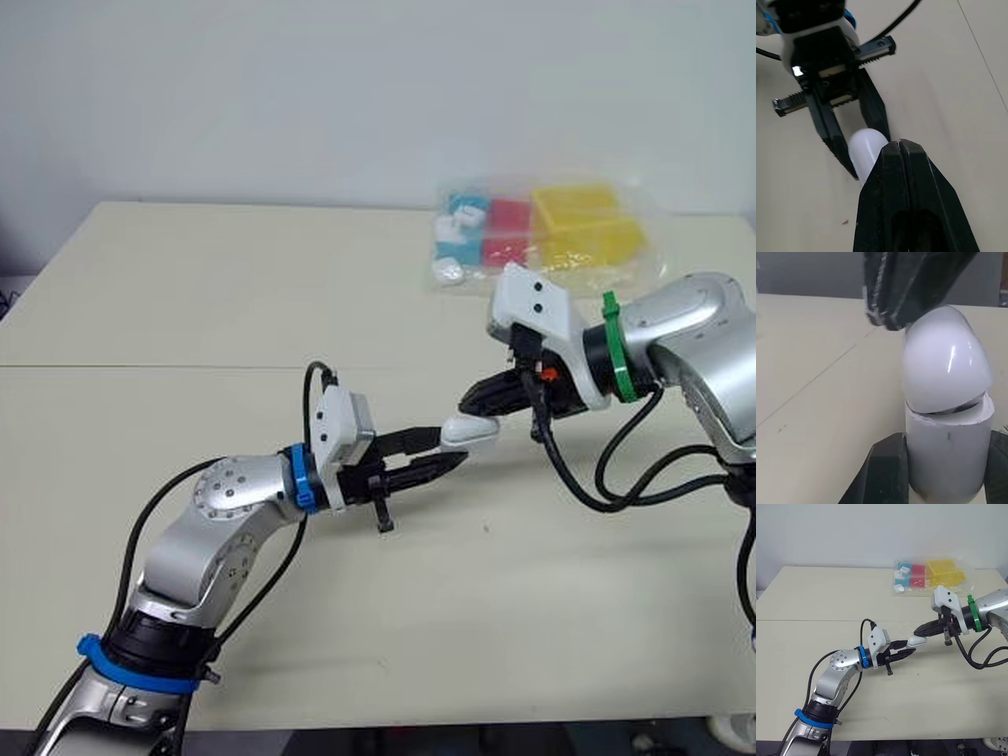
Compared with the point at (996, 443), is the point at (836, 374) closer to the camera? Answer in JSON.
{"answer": false}
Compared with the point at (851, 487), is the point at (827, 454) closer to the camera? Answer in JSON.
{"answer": false}
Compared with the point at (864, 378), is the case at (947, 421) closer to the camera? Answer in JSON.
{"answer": true}
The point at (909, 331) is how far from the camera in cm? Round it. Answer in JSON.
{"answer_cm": 8}
